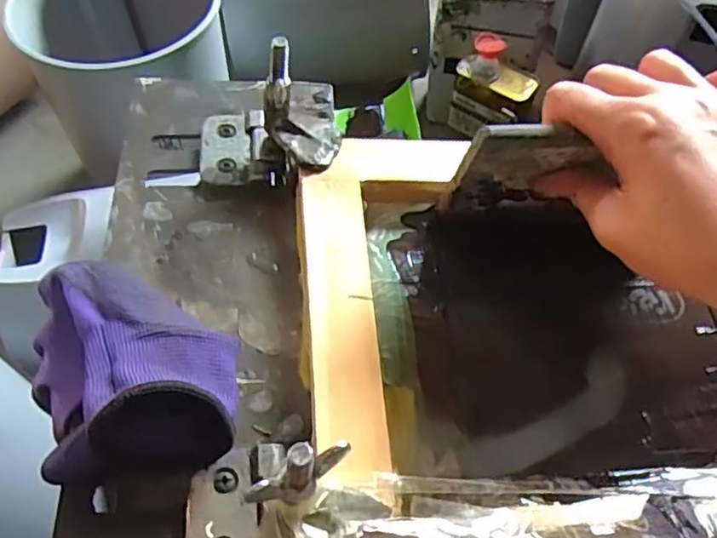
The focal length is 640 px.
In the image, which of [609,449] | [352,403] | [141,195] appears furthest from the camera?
[141,195]

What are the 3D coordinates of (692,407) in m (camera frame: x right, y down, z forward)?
(0.191, 0.079, 0.365)

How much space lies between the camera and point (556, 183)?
33.7 centimetres

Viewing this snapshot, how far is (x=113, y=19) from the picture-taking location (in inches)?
37.01

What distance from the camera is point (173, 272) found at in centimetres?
36.8

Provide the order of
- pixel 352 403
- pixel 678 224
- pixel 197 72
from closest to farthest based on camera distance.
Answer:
pixel 678 224 → pixel 352 403 → pixel 197 72

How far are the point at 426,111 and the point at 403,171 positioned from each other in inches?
31.86

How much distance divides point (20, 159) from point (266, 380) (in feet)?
3.085

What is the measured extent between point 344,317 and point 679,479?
0.182 metres

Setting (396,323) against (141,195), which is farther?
(141,195)

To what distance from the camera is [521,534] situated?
259 millimetres

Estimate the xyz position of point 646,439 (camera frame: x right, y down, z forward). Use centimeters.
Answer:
(16.0, 9.5, 35.5)

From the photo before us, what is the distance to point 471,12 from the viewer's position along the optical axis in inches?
38.44

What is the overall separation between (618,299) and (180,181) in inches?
11.03

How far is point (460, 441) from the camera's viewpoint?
347 mm

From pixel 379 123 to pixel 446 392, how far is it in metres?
0.709

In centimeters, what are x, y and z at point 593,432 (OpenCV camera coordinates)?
(13.3, 9.3, 36.1)

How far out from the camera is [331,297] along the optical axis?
33.8 cm

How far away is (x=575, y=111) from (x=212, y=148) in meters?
0.226

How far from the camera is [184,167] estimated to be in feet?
1.347

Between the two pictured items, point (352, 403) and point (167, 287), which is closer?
point (352, 403)

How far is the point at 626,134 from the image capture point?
28.3 centimetres
